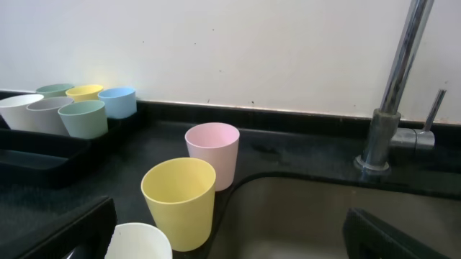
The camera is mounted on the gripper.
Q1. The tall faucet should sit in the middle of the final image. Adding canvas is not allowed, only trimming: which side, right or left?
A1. left

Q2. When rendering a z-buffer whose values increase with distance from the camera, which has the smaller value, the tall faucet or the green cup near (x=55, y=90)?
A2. the tall faucet

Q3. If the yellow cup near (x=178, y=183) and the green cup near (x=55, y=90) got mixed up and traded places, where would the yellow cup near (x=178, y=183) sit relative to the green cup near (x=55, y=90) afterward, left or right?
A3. left

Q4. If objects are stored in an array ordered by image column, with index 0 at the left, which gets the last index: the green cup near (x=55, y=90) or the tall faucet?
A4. the tall faucet

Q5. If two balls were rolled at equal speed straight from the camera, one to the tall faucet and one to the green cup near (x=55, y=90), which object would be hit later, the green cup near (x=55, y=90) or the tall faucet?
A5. the green cup

